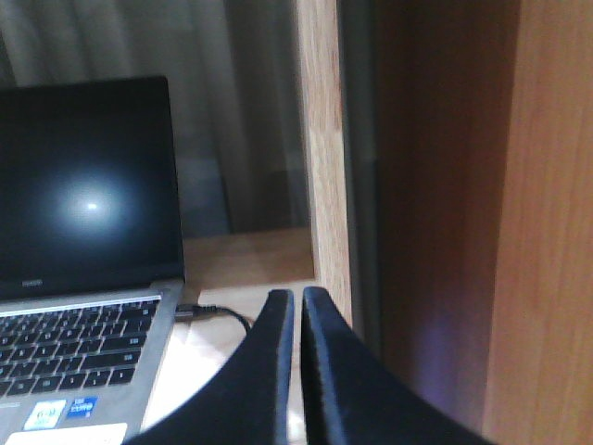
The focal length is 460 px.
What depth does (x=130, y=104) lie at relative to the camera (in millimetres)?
492

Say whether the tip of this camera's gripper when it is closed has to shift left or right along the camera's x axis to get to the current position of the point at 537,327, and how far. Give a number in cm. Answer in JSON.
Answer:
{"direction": "right", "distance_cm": 16.0}

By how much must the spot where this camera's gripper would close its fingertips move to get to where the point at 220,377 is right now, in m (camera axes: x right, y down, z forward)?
(-0.013, -0.002, -0.044)

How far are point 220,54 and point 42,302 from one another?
35.2 centimetres

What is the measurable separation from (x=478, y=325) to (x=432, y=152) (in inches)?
7.87

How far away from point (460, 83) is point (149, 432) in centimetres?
42.8

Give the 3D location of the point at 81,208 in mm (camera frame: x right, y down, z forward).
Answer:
(-227, 1, 483)

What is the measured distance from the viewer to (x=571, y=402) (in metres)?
0.33

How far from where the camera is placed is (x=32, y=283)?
478mm

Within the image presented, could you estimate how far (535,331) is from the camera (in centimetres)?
31.1

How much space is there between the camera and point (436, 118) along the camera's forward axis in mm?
488

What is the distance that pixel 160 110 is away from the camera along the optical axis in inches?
19.47

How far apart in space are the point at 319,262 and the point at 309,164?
0.06 m

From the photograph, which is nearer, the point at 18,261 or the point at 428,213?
the point at 18,261

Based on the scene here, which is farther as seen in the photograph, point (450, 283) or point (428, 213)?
point (428, 213)

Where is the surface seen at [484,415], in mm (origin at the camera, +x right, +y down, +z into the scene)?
(162, 183, 407)

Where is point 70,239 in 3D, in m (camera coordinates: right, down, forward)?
(-0.237, 0.034, 0.481)

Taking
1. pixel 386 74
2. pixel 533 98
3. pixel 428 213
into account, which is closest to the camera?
pixel 533 98

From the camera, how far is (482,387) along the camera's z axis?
0.41m

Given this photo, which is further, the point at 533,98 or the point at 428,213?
the point at 428,213

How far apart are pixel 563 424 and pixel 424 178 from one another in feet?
0.94

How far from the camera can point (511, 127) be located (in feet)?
1.12

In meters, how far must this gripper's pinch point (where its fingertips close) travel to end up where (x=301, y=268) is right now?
0.38

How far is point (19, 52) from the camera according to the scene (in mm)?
570

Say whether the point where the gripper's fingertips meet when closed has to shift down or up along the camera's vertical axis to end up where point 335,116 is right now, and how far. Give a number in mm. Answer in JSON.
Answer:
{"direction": "up", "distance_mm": 78}

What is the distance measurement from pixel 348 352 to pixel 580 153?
0.28 m

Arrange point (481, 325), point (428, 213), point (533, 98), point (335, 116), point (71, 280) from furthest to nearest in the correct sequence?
point (428, 213) > point (71, 280) > point (481, 325) > point (533, 98) > point (335, 116)
